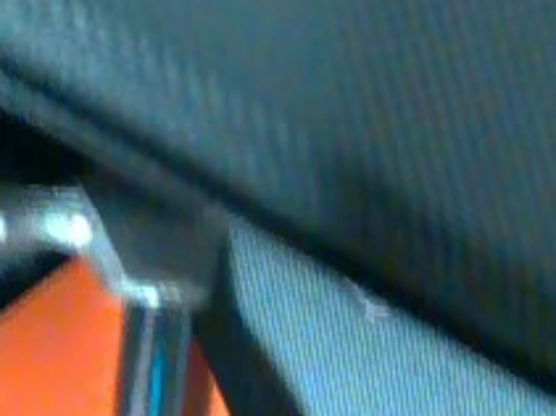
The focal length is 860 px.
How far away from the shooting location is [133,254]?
4.46 inches

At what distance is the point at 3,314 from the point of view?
134 mm

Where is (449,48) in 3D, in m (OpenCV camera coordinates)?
(0.010, -0.010, 0.056)

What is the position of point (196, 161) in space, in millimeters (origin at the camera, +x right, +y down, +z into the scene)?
(-5, -3, 52)

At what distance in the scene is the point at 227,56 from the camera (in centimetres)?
5.1

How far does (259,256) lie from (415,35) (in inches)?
3.32

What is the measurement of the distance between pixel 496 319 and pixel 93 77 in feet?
0.10

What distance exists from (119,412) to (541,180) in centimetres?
7.2

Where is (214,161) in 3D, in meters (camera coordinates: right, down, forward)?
(-0.004, -0.003, 0.052)

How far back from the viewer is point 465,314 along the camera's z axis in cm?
5.7

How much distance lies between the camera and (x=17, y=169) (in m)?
0.13

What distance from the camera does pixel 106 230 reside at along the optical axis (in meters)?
0.12

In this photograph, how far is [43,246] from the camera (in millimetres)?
132

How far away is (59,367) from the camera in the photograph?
121mm

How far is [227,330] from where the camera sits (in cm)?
14.0
